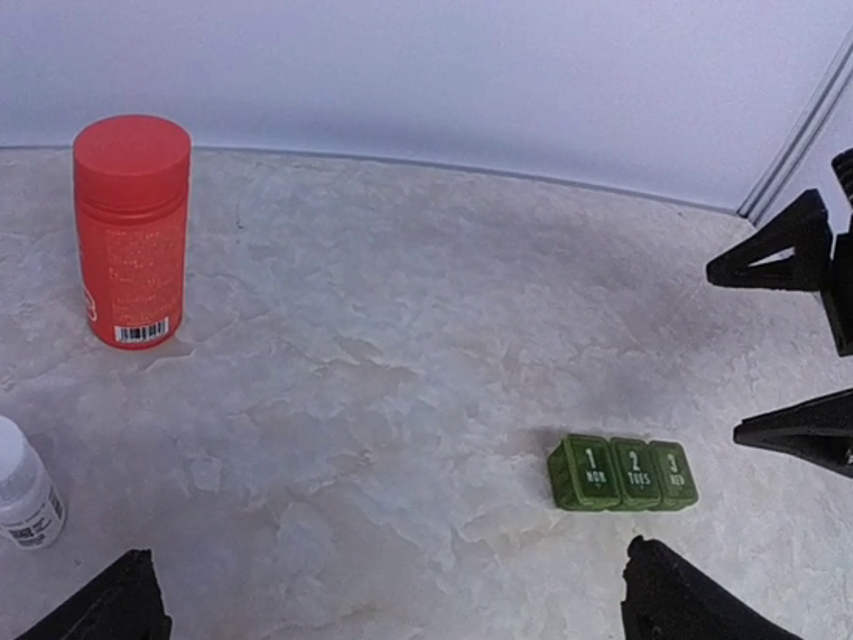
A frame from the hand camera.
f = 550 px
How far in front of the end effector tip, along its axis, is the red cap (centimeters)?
roughly 14.2 centimeters
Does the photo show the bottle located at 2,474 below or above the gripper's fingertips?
above
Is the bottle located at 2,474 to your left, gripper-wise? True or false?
true
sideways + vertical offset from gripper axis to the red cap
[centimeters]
10.2 centimeters to the left and 5.5 centimeters up
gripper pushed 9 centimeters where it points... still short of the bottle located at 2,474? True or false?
false
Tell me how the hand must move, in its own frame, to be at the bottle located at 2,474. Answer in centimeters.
12.8 centimeters to the left, 2.5 centimeters down and 4.5 centimeters forward
